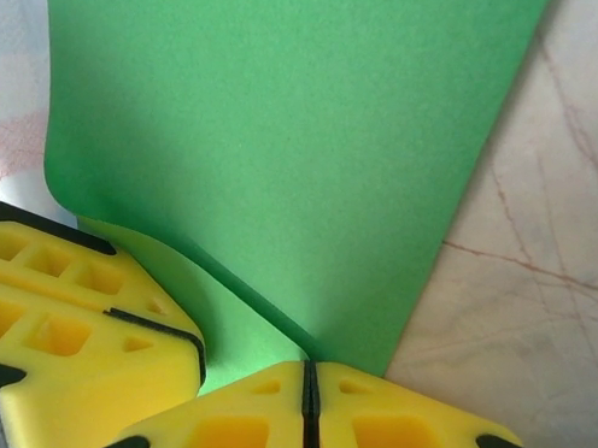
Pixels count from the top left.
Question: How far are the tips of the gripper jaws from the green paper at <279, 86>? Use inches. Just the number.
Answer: 2

